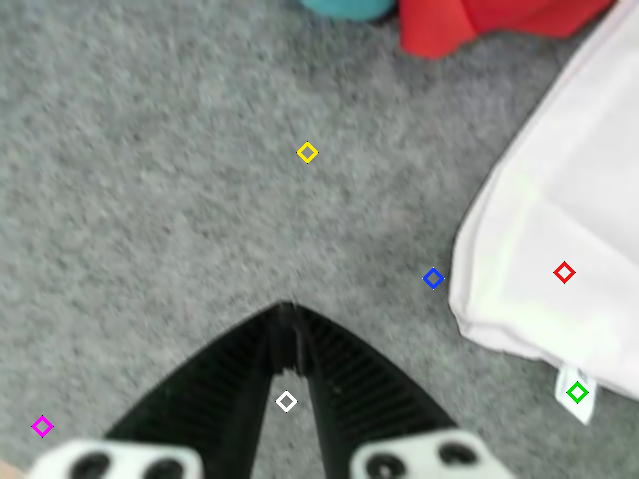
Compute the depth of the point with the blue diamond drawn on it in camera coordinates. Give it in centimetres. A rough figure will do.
16
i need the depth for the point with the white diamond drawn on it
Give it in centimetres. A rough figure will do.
18
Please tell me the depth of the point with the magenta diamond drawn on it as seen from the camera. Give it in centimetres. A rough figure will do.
19
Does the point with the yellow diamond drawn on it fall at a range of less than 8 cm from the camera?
no
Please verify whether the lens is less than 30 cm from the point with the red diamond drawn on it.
yes
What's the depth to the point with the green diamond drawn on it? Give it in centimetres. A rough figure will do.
15
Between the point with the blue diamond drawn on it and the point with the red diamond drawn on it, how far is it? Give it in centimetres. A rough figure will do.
4
